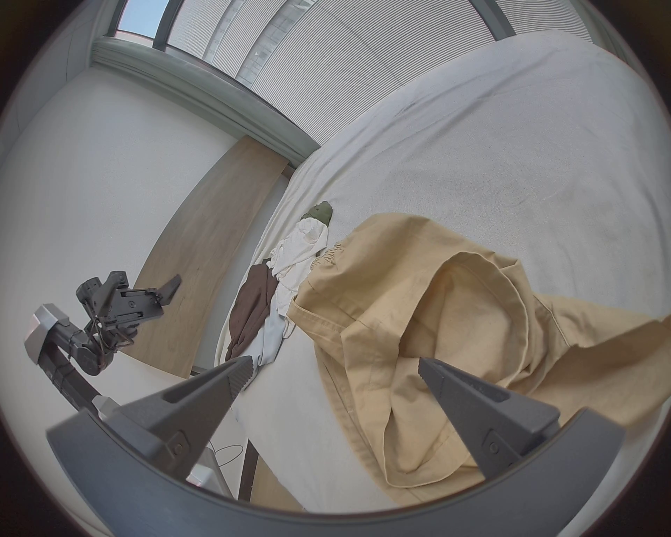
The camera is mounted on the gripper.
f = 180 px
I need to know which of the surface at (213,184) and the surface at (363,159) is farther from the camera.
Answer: That would be the surface at (213,184).
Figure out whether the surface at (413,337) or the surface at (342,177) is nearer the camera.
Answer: The surface at (413,337) is nearer the lens.
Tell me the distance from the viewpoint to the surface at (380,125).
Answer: 0.530 meters or so.
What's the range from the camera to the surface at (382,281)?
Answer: About 0.202 meters from the camera.
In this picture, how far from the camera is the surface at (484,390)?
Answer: The depth is 0.047 meters.
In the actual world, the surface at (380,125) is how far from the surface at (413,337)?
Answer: Best guess: 0.694 meters.
